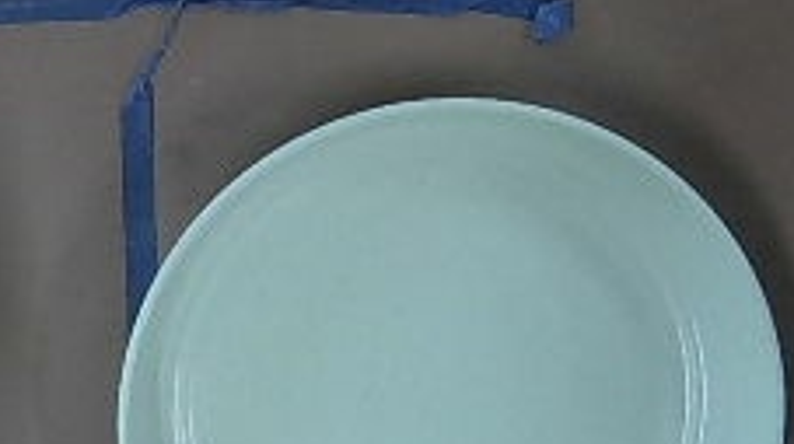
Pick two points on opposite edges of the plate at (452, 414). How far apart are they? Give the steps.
Real span ≈ 19.9 cm
Opposite edges: (120, 417), (781, 417)
Apparent span = 781 − 120 = 661 px
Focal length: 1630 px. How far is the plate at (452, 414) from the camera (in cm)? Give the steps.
Depth = focal length × real span / apparent span = 1630 × 19.9 / 661 = 49.1 cm
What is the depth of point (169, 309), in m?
0.486
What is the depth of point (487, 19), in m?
0.493
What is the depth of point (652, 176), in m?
0.478
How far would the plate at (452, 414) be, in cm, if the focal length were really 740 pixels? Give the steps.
Depth = focal length × real span / apparent span = 740 × 19.9 / 661 = 22.3 cm
